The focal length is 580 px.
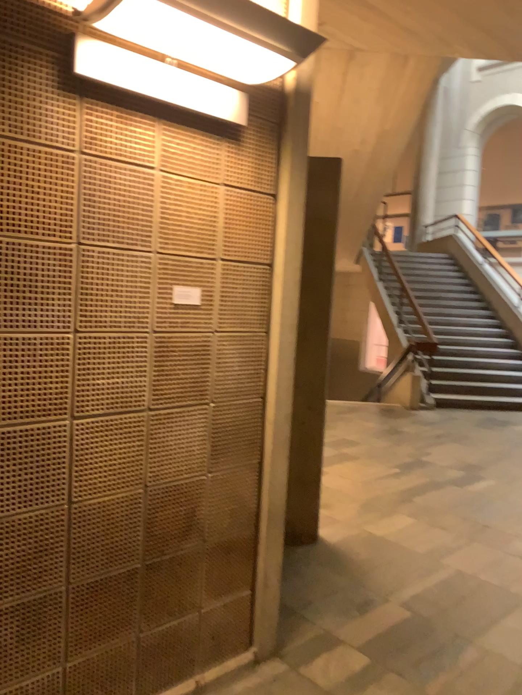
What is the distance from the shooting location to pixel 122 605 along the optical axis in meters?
1.87

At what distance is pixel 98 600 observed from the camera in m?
1.80

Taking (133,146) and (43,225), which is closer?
(43,225)

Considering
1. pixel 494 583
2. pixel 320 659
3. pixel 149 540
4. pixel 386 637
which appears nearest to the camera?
pixel 149 540

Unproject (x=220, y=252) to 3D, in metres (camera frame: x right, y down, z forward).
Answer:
(-0.14, -0.32, 1.98)

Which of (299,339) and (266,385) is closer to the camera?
(266,385)

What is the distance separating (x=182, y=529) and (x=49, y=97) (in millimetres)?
1410

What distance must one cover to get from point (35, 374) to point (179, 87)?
3.13 feet

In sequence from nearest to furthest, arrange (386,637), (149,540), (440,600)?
(149,540) → (386,637) → (440,600)

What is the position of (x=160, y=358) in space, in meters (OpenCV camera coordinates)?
(-0.33, 0.04, 1.87)

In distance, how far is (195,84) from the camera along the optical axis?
1782mm

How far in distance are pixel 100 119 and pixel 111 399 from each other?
0.82 meters

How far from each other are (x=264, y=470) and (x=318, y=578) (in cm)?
112

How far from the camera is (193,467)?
2006 millimetres

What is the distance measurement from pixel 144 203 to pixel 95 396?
0.60 metres

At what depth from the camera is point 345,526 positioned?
373cm

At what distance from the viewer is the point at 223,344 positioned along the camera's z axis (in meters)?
2.04

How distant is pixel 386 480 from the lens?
468cm

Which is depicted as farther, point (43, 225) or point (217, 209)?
point (217, 209)

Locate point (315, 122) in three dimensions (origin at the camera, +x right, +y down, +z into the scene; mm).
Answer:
(441, -1854, 4789)

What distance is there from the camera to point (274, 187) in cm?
212

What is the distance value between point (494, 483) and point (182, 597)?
354cm

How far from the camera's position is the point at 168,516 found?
195 cm
